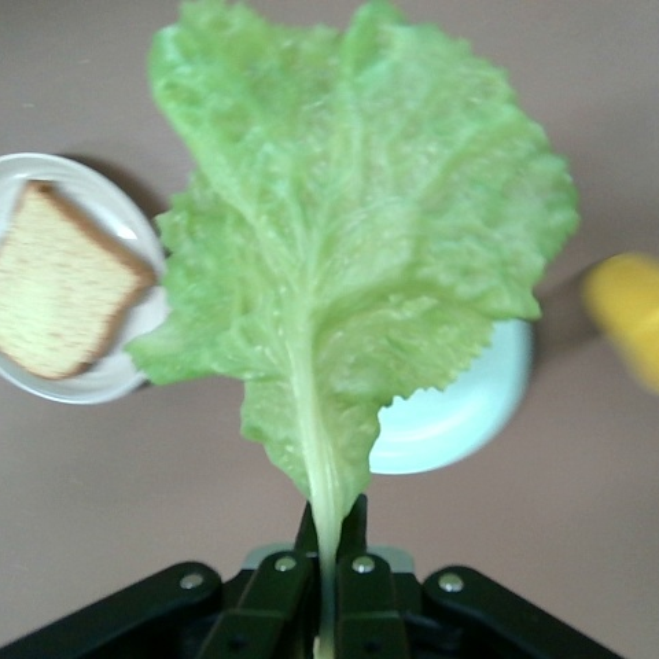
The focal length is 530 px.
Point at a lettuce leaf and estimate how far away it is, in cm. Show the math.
Location: (345, 262)
Endpoints: (166, 382), (464, 41)
Span in the image = √((464 − 166)² + (382 − 41)²) = 453 px
Real span ≈ 12.5 cm
Distance = focal length × real span / span in the image = 530 × 12.5 / 453 = 14.6 cm
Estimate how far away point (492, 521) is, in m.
0.436
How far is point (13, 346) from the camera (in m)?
0.439
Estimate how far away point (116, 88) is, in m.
0.388
